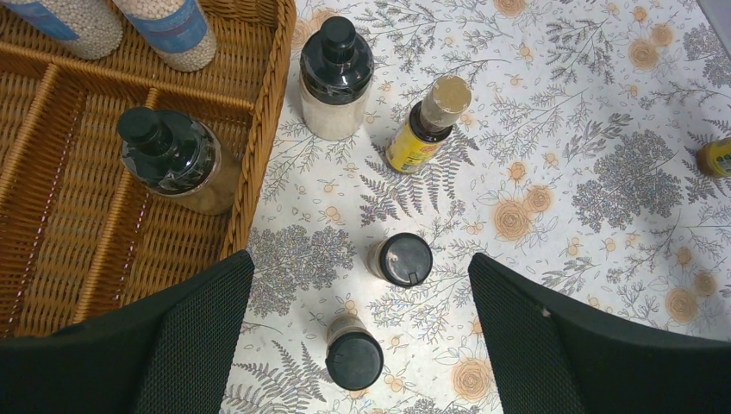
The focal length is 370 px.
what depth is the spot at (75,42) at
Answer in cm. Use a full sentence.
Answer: In this image, the depth of the spot at (75,42) is roughly 33.2 cm.
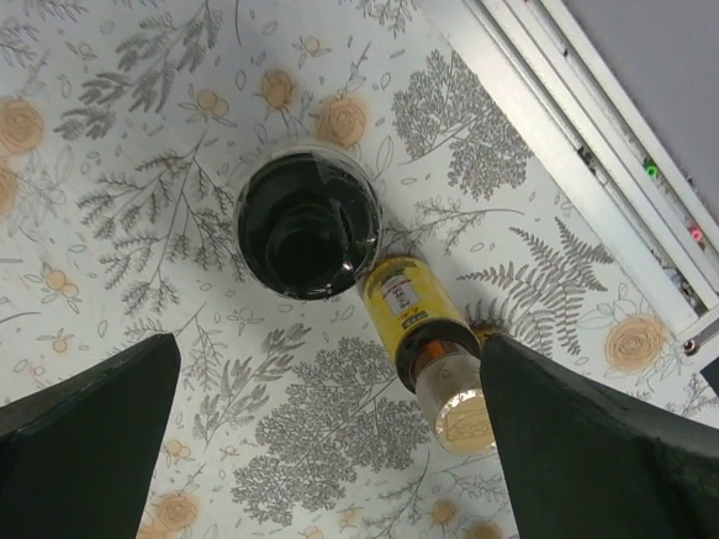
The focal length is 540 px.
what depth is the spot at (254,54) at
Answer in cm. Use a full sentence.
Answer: In this image, the depth of the spot at (254,54) is roughly 28.3 cm.
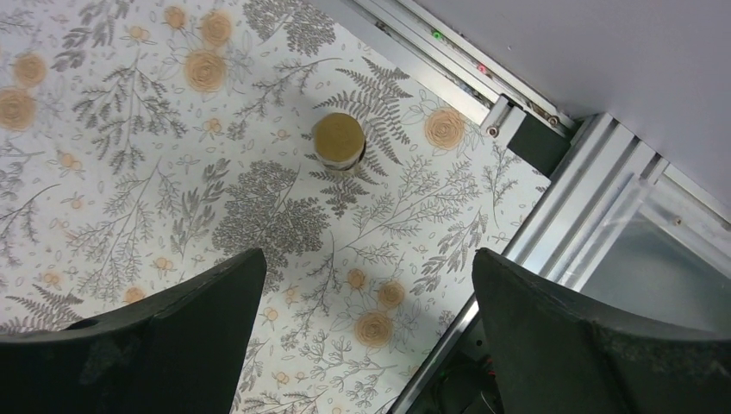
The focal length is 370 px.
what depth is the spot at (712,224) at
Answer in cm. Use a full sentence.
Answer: In this image, the depth of the spot at (712,224) is roughly 39.6 cm.
